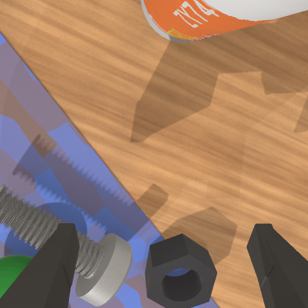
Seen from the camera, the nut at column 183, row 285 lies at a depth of 17.8 centimeters.
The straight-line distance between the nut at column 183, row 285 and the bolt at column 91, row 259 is 6.7 centimeters.
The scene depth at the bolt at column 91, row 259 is 14.6 centimeters.
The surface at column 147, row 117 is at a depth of 15.0 centimeters.
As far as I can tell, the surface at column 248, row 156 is 16.3 centimeters from the camera.
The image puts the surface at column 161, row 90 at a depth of 14.6 centimeters.
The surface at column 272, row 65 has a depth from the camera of 14.8 centimeters.
